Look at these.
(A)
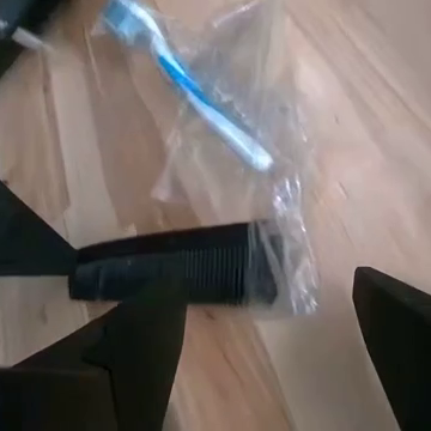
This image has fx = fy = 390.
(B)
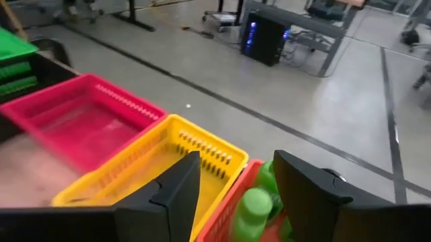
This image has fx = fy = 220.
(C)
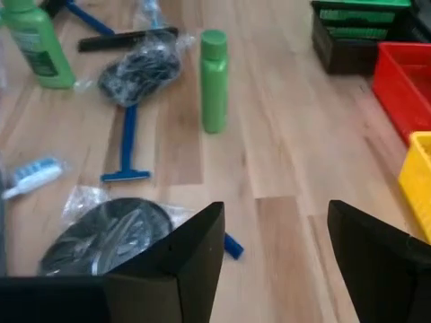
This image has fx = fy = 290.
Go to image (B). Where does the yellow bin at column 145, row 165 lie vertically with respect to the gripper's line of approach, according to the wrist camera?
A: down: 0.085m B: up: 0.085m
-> A
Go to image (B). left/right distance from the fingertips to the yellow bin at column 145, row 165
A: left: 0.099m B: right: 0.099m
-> A
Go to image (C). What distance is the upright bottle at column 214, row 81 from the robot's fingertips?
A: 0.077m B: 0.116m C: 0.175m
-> C
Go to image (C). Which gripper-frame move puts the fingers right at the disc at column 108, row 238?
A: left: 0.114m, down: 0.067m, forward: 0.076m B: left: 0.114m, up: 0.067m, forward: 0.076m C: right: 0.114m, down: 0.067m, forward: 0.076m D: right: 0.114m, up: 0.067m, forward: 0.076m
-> A
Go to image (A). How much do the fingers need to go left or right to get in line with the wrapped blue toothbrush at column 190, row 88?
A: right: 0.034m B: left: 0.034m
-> B
